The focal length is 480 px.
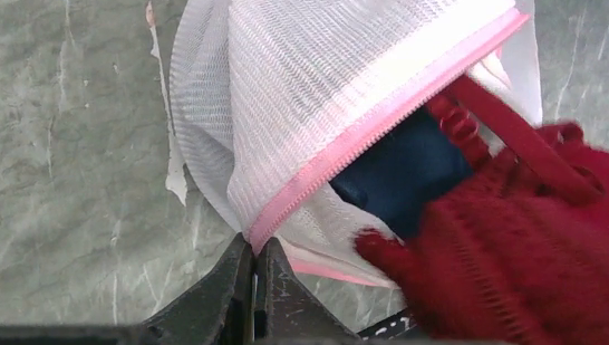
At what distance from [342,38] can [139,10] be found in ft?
0.391

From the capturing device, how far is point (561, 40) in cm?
40.4

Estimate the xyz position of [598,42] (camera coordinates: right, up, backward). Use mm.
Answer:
(261, 115, -443)

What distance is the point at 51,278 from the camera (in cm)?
18.5

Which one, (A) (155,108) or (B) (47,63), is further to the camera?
(A) (155,108)

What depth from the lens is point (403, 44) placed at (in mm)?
111

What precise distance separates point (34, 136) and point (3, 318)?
0.070 m

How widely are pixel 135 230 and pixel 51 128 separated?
0.054 meters

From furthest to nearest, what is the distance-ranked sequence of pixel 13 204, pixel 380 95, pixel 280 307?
pixel 13 204, pixel 380 95, pixel 280 307

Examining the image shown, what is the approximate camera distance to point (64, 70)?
183 mm

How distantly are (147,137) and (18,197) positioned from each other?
0.055 meters

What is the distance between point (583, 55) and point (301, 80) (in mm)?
402

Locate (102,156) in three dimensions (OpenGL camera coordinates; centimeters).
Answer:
(-8.3, 0.6, -19.4)

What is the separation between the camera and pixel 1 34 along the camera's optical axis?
17.0 centimetres

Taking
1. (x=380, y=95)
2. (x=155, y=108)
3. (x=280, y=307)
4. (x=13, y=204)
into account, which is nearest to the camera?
(x=280, y=307)

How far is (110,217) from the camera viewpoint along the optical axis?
7.77 inches

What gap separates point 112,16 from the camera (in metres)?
0.193

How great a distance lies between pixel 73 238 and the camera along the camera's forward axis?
0.618 feet

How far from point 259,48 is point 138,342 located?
10.0 cm

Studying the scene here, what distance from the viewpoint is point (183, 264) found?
0.218 metres

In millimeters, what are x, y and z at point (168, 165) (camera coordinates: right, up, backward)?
(-60, 3, -211)

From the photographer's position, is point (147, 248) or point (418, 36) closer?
point (418, 36)

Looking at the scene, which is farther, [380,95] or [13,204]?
[13,204]
